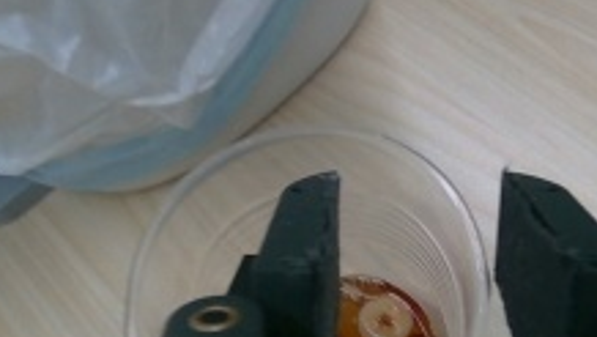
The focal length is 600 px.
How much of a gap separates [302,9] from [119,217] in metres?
0.11

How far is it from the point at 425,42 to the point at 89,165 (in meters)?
0.15

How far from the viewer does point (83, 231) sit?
9.61 inches

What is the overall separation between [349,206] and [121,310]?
9.0 cm

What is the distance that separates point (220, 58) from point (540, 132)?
0.13 metres

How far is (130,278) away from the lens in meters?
0.23

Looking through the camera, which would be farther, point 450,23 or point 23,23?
point 450,23

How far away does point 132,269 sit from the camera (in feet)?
0.74

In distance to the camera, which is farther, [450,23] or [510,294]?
[450,23]

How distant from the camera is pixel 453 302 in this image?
19.3cm

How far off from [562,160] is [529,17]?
0.249ft

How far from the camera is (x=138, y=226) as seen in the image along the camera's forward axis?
0.786 ft

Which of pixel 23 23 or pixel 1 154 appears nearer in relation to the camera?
pixel 23 23

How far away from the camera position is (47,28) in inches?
5.83

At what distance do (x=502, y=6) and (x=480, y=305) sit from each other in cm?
14.3

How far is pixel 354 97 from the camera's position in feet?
0.82

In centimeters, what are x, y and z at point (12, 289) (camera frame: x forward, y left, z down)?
(23.7, 10.7, 4.6)

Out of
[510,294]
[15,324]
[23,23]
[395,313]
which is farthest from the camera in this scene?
[15,324]

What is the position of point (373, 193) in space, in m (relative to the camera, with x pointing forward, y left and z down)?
(0.223, -0.029, 0.009)

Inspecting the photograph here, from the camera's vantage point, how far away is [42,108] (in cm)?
17.7

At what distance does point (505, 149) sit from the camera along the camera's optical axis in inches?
8.79

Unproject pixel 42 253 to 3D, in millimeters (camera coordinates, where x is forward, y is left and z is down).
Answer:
(242, 98, 33)

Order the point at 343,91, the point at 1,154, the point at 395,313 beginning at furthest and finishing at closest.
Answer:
1. the point at 343,91
2. the point at 1,154
3. the point at 395,313
